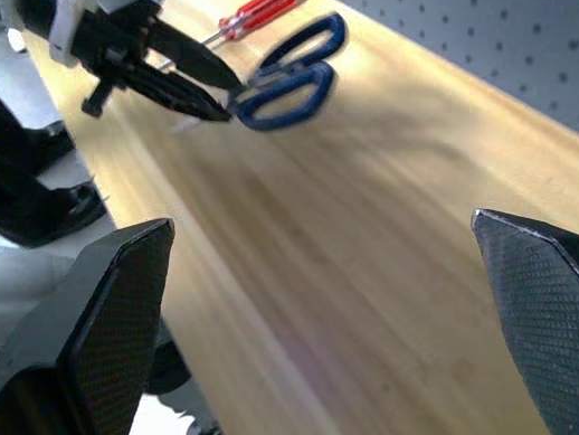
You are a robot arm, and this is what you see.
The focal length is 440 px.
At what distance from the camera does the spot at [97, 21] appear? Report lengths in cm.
Maybe 25.8 centimetres.

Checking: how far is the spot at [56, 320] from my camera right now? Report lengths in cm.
The camera is 6.4 centimetres from the spot at [56, 320].

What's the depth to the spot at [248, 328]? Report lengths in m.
It's roughly 0.273 metres from the lens.

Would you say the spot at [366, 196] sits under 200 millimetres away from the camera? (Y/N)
N.

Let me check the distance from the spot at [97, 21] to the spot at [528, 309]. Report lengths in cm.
Somewhere around 27.3 centimetres.

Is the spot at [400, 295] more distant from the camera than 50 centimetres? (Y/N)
N.

